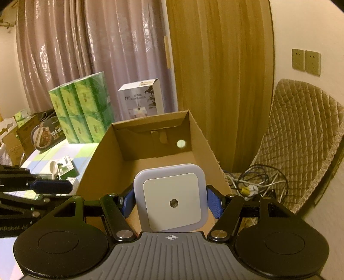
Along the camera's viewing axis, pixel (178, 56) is 0.601 m out.
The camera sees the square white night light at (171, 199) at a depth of 0.117 m.
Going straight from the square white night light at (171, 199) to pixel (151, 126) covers 0.324 m.
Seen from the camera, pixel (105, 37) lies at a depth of 1.179 m.
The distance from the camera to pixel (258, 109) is 0.737 m.
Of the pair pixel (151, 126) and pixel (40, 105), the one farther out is pixel (40, 105).
